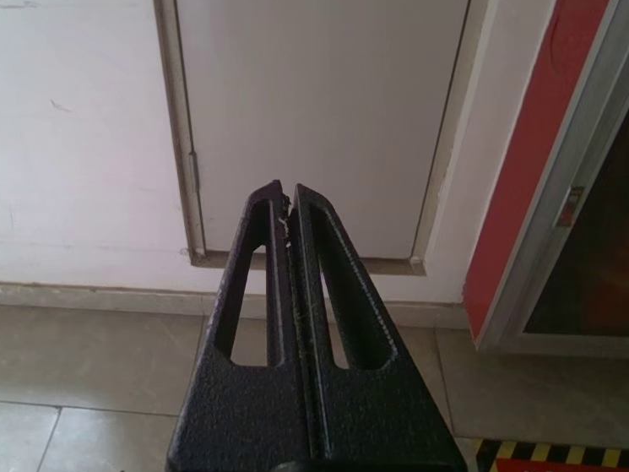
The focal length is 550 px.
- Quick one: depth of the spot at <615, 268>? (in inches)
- 43.1 inches
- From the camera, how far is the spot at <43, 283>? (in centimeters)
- 143.2 centimeters
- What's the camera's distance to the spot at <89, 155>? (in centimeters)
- 114.4 centimeters
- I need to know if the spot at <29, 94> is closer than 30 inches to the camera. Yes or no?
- no
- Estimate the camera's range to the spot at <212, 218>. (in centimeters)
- 131.1 centimeters
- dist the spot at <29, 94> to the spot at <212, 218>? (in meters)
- 0.484 meters
